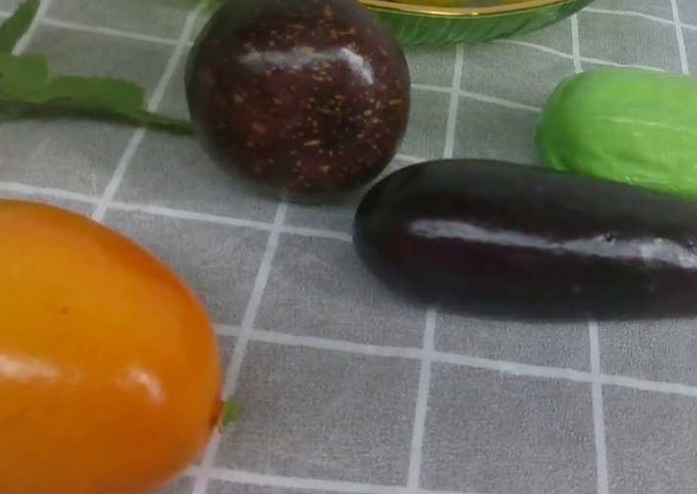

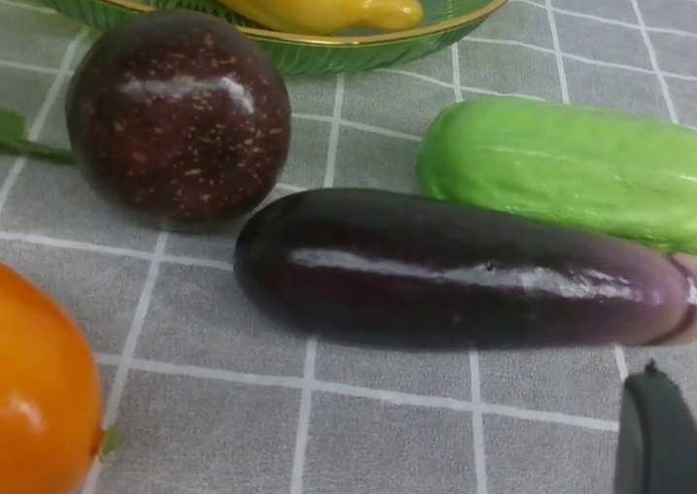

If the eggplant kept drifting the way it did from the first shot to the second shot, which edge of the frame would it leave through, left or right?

left

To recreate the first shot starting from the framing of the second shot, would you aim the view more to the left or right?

left

